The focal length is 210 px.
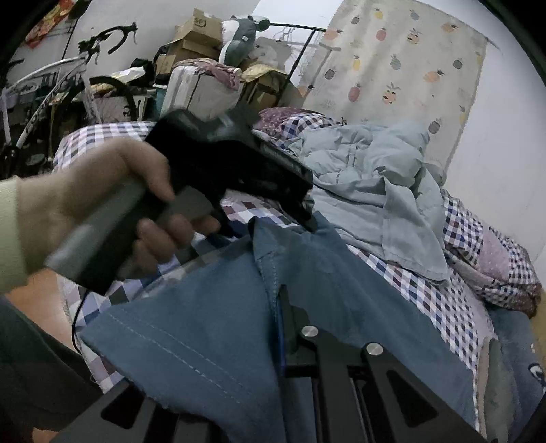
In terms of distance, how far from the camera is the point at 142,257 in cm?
10.7

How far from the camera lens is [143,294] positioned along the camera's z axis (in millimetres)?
178

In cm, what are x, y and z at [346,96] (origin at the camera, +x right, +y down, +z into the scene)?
(53.0, -95.5, 113.3)

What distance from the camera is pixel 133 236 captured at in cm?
10.5

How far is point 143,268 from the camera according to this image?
0.364 feet

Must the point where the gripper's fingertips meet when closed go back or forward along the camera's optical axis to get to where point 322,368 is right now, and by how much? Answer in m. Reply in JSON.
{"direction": "back", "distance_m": 0.070}

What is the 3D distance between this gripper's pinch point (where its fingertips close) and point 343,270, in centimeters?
16.8

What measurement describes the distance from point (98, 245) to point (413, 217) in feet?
1.968

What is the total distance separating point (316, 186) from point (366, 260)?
281 mm

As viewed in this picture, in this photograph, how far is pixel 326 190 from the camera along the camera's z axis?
57.3 centimetres

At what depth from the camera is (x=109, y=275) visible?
0.289 feet

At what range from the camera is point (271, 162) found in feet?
0.484

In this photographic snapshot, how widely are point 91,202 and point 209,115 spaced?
1.257m

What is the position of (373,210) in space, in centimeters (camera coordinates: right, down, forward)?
(27.6, -6.8, 50.7)

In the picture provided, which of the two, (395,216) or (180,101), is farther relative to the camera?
(180,101)

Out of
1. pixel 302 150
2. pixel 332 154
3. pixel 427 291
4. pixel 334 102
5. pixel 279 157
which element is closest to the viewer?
pixel 279 157

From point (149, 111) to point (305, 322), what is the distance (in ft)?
5.571

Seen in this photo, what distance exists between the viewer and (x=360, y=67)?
991mm

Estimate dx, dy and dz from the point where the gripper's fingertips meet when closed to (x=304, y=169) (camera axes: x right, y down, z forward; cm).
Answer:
(2.7, -9.0, 3.4)

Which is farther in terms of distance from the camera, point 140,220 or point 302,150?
point 302,150

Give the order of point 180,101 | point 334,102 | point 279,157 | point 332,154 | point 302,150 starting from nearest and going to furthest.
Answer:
point 279,157 < point 332,154 < point 302,150 < point 180,101 < point 334,102

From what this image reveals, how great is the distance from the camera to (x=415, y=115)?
91.6cm

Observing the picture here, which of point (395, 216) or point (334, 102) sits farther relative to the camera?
point (334, 102)

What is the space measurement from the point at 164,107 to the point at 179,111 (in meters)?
1.349

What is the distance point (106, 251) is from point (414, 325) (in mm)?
363

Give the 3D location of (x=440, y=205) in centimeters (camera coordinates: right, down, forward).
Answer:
(51.9, -9.2, 47.5)

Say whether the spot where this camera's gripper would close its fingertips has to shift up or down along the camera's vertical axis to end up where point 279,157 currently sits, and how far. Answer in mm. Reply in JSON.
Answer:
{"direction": "up", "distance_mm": 96}
